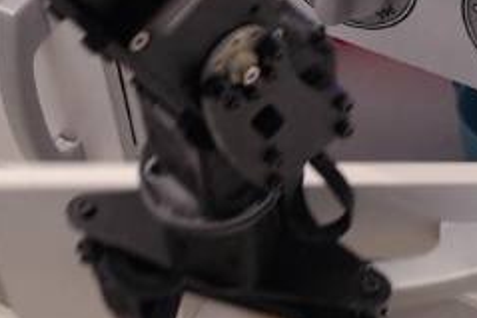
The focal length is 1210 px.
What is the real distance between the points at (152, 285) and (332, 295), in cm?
6.9
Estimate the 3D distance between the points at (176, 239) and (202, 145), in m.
0.06
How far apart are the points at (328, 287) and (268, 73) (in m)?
0.10
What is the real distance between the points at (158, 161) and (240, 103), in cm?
5.9
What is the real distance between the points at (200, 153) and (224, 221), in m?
0.03
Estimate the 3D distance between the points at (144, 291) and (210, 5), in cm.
15.6
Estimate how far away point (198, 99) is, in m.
0.27
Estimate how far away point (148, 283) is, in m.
0.39
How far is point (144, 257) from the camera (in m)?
0.37
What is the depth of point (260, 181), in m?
0.31
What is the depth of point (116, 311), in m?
0.39
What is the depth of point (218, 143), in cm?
28.8
